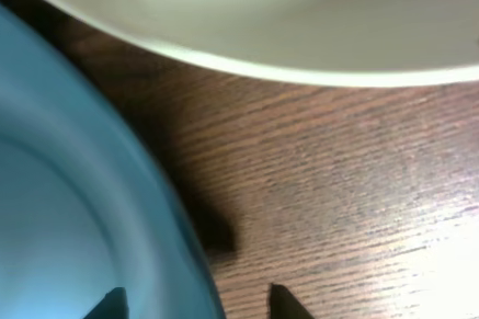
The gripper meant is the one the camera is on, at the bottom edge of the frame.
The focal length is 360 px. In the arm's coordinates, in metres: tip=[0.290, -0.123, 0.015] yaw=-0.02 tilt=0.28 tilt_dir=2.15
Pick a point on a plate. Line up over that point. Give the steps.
Plate: at (14, 215)
Going straight down, the gripper lands at: (197, 277)
Offset right in the image ≈ -0.065 m
Offset up in the image ≈ 0.015 m
Image right, in the arm's axes = (cos(yaw), sin(yaw)) = (cos(-0.02), sin(-0.02)) = (1.000, -0.020)
Image up, in the arm's axes = (-sin(yaw), cos(yaw)) = (0.020, 1.000)
Move = offset right × image right + offset up × image up = -0.065 × (1.000, -0.020) + 0.015 × (0.020, 1.000) = (-0.065, 0.016) m
New position = tip + move = (0.290, -0.123) + (-0.065, 0.016) = (0.225, -0.107) m
Distance to move = √((-0.065)² + 0.016²) = 0.067 m
Lined up already (within 0.02 m)? 0.067 ≥ 0.02, so no
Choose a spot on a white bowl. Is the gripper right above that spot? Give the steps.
White bowl: at (463, 42)
Going straight down, the gripper lands at: (197, 277)
Offset right in the image ≈ 0.051 m
Offset up in the image ≈ 0.063 m
Image right, in the arm's axes = (cos(yaw), sin(yaw)) = (cos(-0.02), sin(-0.02)) = (1.000, -0.020)
Image up, in the arm's axes = (-sin(yaw), cos(yaw)) = (0.020, 1.000)
Move = offset right × image right + offset up × image up = 0.051 × (1.000, -0.020) + 0.063 × (0.020, 1.000) = (0.052, 0.062) m
New position = tip + move = (0.290, -0.123) + (0.052, 0.062) = (0.342, -0.061) m
Distance to move = √(0.052² + 0.062²) = 0.081 m
Lined up (within 0.02 m)? 0.081 ≥ 0.02, so no
